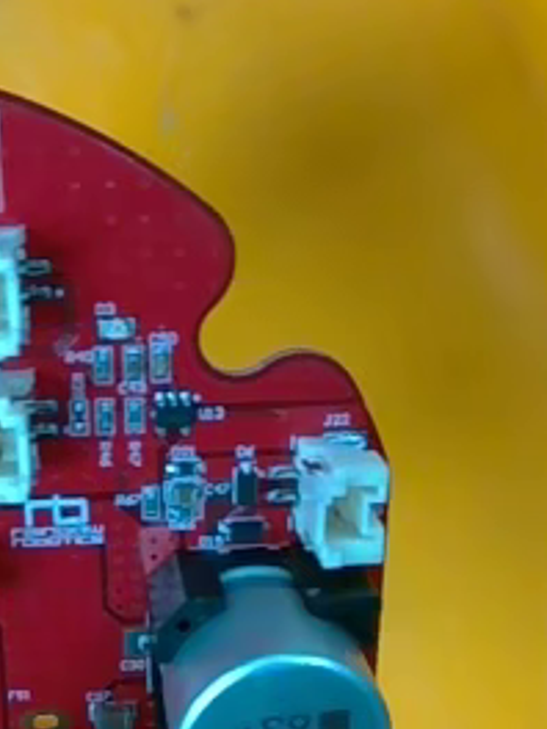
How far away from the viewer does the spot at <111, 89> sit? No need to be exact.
About 0.21 m.
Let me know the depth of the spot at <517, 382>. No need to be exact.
About 0.24 m.
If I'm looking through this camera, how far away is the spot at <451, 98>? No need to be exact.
About 0.22 m.
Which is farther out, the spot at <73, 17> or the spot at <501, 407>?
The spot at <501, 407>.
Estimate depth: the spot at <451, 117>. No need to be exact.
About 0.22 m.
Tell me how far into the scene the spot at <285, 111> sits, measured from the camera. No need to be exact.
About 0.22 m.
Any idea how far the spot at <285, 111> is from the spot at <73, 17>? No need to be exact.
About 0.04 m.
